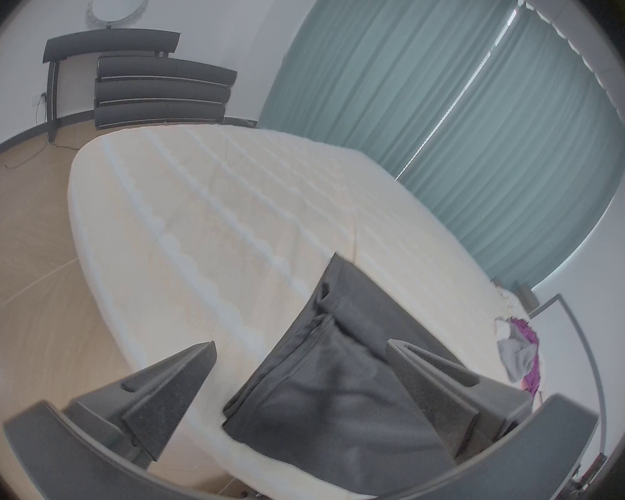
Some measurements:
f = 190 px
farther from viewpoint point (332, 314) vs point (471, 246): point (471, 246)
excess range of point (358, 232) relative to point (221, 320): 8 inches
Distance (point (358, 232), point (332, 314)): 8 inches
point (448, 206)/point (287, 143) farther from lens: point (448, 206)
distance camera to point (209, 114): 55 inches
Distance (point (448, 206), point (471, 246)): 17 inches
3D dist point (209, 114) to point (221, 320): 83 inches
